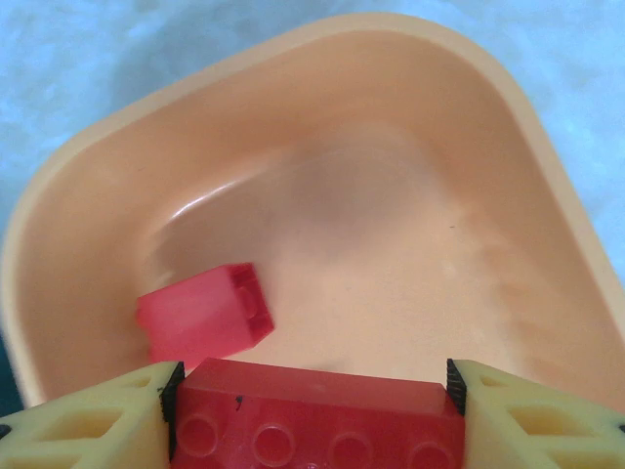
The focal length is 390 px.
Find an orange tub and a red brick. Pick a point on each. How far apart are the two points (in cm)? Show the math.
Orange tub: pixel (410, 225), depth: about 16.5 cm
Red brick: pixel (312, 415), depth: about 7.3 cm
Offset in the image plane: about 5.8 cm
Depth offset = 16.5 - 7.3 = 9.2 cm
Straight-line distance = sqrt(offset in the image plane^2 + depth offset^2) = sqrt(5.8^2 + 9.2^2) = 10.9 cm
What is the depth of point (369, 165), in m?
0.167
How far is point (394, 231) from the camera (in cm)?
16.5
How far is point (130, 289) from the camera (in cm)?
15.7
